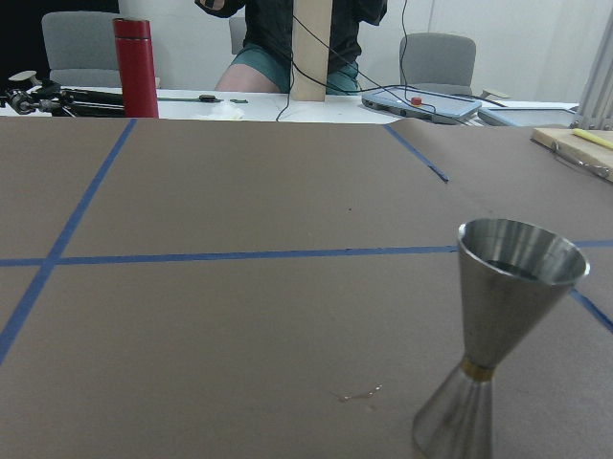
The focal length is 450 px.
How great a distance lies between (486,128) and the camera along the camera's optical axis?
776 millimetres

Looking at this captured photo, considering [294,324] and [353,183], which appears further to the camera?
[353,183]

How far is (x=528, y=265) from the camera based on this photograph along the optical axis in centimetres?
18.6

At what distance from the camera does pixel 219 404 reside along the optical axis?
0.24m

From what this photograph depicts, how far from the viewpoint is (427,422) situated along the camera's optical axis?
0.752 ft

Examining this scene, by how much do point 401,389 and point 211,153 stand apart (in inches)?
16.29

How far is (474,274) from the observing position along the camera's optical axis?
173 mm

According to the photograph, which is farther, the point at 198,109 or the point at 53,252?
the point at 198,109

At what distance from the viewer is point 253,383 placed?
257 mm

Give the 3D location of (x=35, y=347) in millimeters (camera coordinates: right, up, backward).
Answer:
(-165, -70, -270)

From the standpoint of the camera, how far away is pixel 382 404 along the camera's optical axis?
25.0 cm

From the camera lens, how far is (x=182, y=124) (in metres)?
0.68

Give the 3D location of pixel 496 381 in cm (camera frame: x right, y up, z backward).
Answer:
(11.5, -9.1, -27.0)

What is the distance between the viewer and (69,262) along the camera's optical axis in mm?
348

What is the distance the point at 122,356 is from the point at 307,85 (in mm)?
1142

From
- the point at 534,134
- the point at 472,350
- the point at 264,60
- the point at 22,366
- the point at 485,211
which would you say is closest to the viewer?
the point at 472,350

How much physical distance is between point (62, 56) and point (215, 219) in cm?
204.0

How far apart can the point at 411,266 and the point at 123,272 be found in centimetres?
23.1

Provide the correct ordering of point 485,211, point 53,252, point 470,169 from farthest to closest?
point 470,169 > point 485,211 > point 53,252

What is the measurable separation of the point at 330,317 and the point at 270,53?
4.613ft

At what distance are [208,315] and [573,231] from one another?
1.225ft

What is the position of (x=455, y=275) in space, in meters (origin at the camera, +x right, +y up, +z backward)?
(0.122, -0.036, -0.366)

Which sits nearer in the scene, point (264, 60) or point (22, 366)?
point (22, 366)
